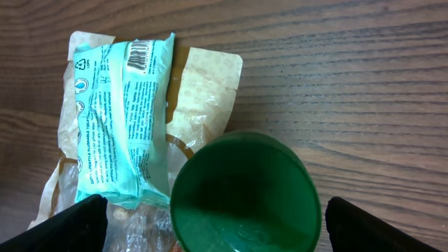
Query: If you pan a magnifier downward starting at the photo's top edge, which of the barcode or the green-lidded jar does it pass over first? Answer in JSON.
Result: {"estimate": "the barcode"}
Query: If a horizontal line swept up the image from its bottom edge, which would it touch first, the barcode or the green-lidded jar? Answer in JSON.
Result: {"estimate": "the green-lidded jar"}
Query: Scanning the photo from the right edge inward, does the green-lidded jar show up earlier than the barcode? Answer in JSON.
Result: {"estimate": "yes"}
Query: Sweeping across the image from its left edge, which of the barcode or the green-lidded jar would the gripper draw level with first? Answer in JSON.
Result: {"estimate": "the barcode"}
